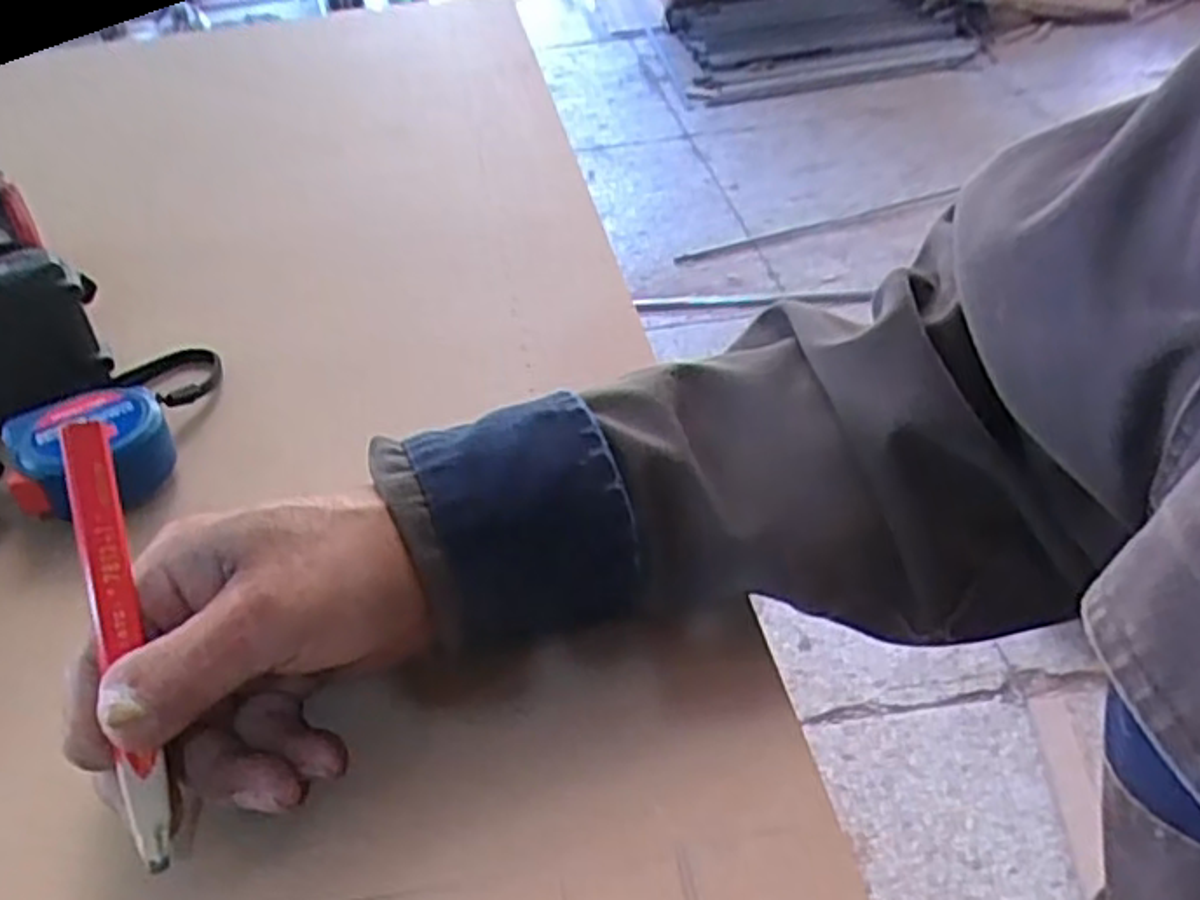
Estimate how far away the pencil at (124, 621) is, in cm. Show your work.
Edges: (80, 422), (160, 872)
Physical span across the line of sight: about 13.5 cm
Span in pixels = sqrt((160 - 80)^2 + (872 - 422)^2) = 457 px
Focal length: about 990 px
Distance = focal length * physical span / span in pixels = 990 * 13.5 / 457 = 29.2 cm
